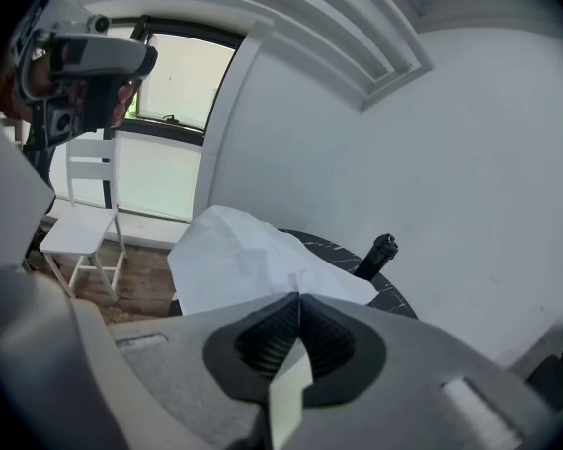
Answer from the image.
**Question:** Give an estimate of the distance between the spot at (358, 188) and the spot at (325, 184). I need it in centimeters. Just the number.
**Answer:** 37.1

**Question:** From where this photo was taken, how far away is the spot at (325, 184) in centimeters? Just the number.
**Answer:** 132.4

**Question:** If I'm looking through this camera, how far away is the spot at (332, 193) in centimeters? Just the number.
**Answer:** 125.8

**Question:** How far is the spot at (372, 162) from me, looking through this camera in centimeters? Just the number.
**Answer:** 91.0

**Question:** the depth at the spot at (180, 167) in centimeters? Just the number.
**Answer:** 117.9

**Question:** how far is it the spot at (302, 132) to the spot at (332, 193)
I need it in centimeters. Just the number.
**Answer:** 57.5

